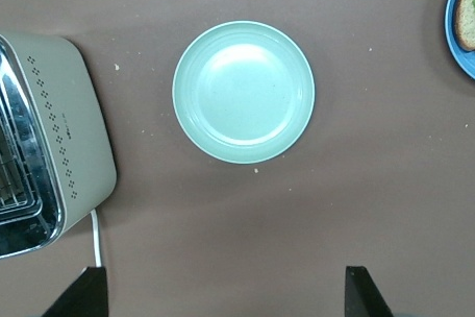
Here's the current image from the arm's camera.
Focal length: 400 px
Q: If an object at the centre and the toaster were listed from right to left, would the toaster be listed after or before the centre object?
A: After.
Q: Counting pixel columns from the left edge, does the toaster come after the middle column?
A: No.
